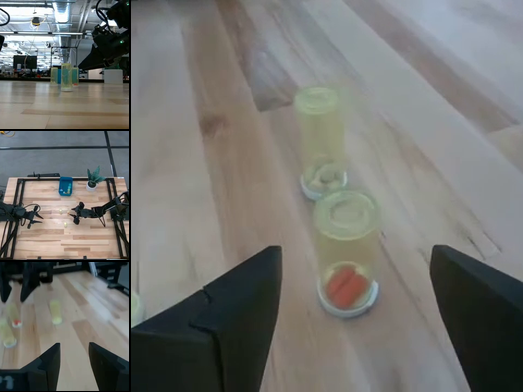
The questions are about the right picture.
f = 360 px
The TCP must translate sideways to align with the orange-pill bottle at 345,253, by 0.3 centimetres to the left.
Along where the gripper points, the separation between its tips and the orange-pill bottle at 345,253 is 1.5 centimetres.
